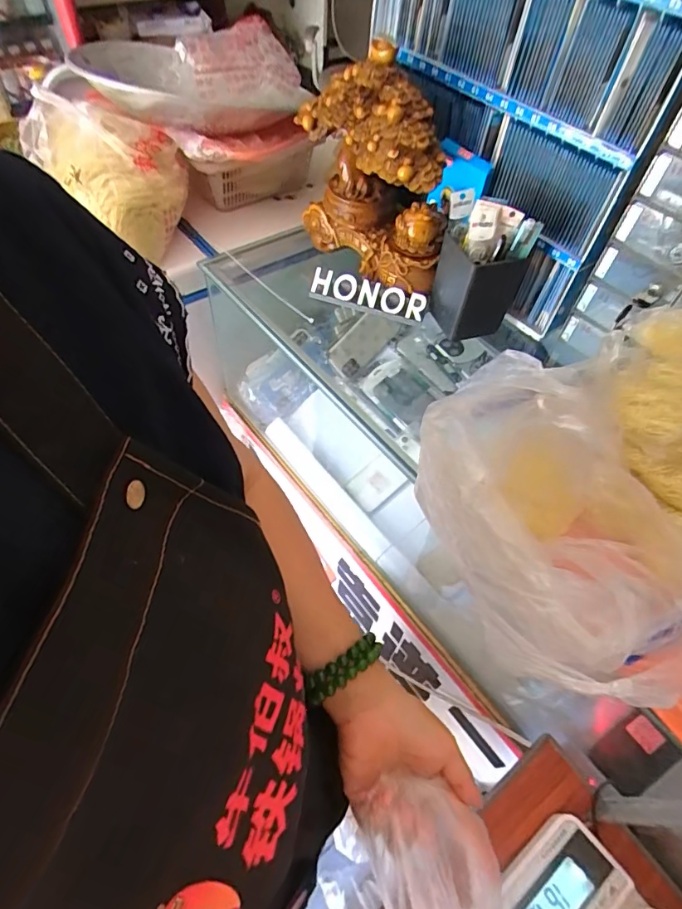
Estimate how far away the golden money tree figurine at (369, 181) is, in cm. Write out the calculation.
Edge pixels: (377, 37), (397, 289)
Physical span ~ 36.3 cm
Apparent span = sqrt((397 - 377)**2 + (289 - 37)**2) = 253 px
Focal length ~ 490 px
Distance = focal length * physical span / apparent span = 490 * 36.3 / 253 = 70.3 cm
